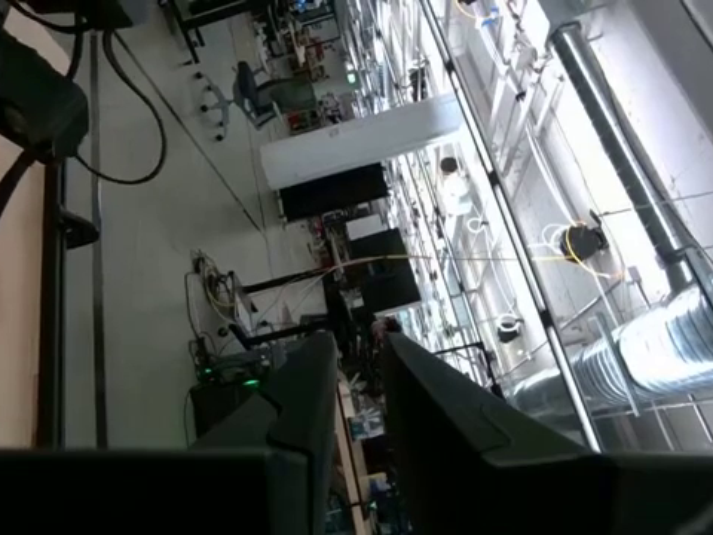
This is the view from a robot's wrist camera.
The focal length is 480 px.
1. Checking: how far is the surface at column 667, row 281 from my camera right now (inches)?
I'd say 119.0 inches.
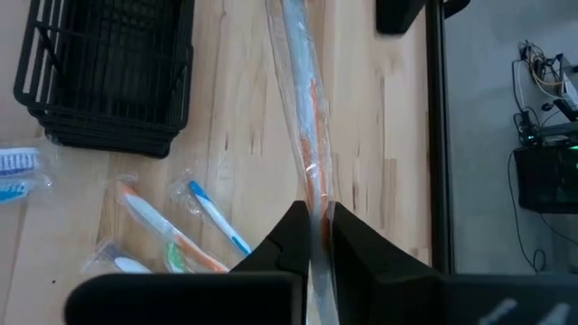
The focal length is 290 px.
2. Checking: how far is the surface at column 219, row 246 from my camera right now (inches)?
I'd say 10.5 inches.
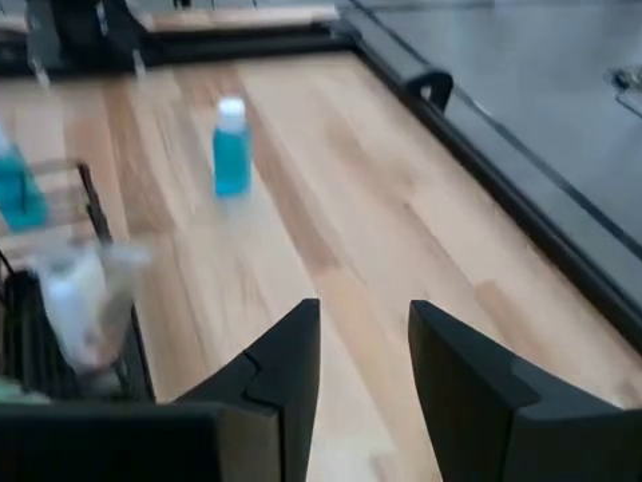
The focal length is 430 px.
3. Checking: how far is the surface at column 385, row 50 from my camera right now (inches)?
I'd say 111.1 inches.
